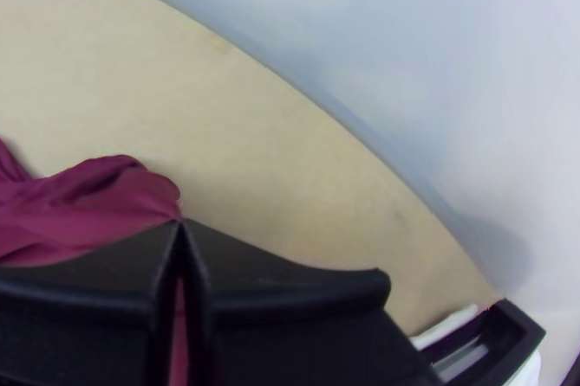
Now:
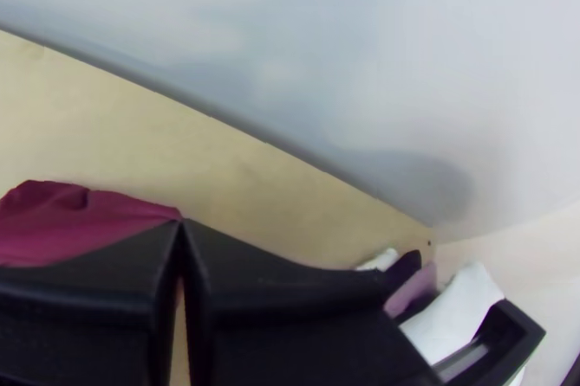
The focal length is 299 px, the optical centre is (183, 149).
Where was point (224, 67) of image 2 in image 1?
[398, 117]
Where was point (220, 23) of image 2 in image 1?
[415, 83]
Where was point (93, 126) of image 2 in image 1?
[284, 144]
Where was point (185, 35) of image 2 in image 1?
[377, 80]
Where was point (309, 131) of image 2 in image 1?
[437, 189]
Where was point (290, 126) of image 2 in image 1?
[423, 180]
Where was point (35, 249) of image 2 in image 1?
hidden
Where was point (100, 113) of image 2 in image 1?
[292, 133]
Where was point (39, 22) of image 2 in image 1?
[218, 13]
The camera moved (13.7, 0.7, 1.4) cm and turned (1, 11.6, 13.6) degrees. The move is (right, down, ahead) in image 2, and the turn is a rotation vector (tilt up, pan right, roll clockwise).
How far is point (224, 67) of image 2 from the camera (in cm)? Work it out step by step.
In image 1: (398, 117)
Lens distortion: too large to triangulate
Estimated depth ≈ 33.0 cm
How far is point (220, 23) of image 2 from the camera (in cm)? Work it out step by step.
In image 1: (415, 83)
Lens distortion: too large to triangulate
Estimated depth ≈ 27.7 cm
